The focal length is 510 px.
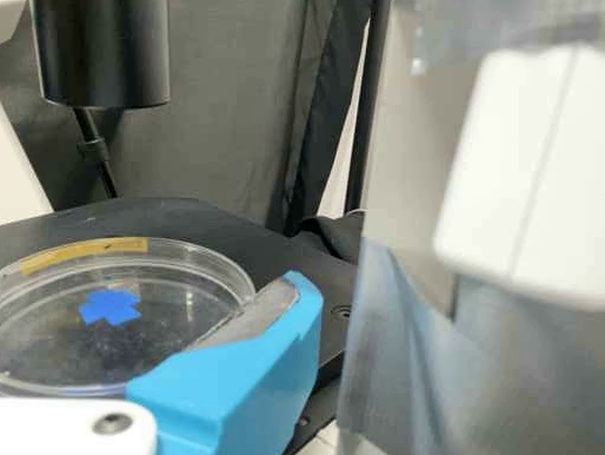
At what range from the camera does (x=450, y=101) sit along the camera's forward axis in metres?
0.08

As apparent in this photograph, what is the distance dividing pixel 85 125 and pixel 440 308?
545 millimetres

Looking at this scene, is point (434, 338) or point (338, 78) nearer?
point (434, 338)

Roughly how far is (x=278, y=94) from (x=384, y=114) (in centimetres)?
84.3

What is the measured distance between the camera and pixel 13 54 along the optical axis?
2.344 feet

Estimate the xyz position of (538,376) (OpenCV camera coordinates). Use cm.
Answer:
(3.4, 2.2, 7.6)

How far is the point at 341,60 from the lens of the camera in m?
0.89

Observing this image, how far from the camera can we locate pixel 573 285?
0.168 ft

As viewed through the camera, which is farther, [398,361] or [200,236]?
[200,236]

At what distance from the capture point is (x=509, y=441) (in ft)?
0.27

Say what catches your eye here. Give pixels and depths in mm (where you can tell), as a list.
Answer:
- clear round petri dish (51,336)
- black microscope stage (174,215): 287 mm

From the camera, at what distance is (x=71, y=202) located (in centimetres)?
81.5

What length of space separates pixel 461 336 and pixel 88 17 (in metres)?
0.15

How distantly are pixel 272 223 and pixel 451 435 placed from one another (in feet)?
2.95

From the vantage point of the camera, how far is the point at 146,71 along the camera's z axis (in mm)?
174

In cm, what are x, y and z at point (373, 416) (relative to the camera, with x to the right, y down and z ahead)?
(1.6, 4.2, 11.5)

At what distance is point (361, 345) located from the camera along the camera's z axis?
0.367ft

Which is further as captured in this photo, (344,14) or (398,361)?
(344,14)
